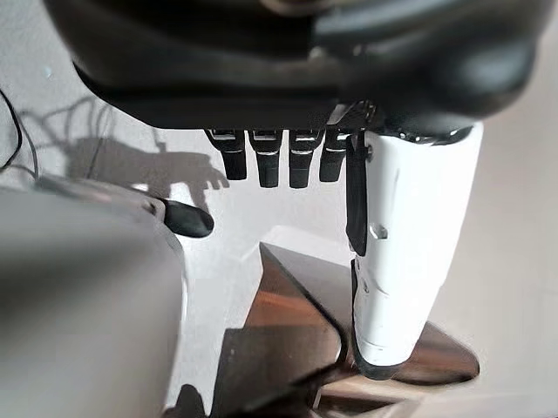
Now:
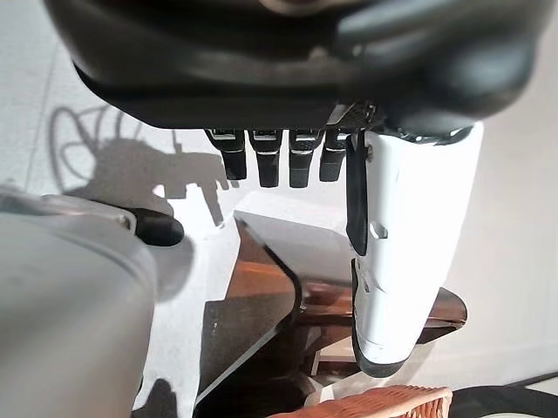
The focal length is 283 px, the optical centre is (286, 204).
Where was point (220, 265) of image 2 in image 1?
[242, 293]
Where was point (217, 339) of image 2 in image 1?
[233, 366]
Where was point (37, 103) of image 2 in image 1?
[97, 128]
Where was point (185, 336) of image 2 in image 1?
[202, 363]
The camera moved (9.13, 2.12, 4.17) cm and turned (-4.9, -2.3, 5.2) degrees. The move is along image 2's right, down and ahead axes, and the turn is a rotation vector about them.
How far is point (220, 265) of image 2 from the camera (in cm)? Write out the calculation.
In image 1: (242, 293)
Lens distortion: small
Corrected for the turn = (242, 293) rotated by (4.9, 2.3, -5.2) degrees = (261, 270)
Disparity in x = 261 - 220 = 41 px
Pixels from centre = 261 - 286 = -25 px
Depth = (focal length × move right - pixels from centre × move ahead) / disparity = (283 × 9.13 - (-25) × 4.17) / 41 = (2583.79 - (-104.25)) / 41 = 2688.04 / 41 = 65.6 cm
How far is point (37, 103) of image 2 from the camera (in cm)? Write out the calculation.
In image 1: (97, 128)
Lens distortion: small
Corrected for the turn = (97, 128) rotated by (4.9, 2.3, -5.2) degrees = (102, 121)
Disparity in x = 102 - 37 = 65 px
Pixels from centre = 102 - 286 = -184 px
Depth = (focal length × move right - pixels from centre × move ahead) / disparity = (283 × 9.13 - (-184) × 4.17) / 65 = (2583.79 - (-767.28)) / 65 = 3351.07 / 65 = 51.6 cm
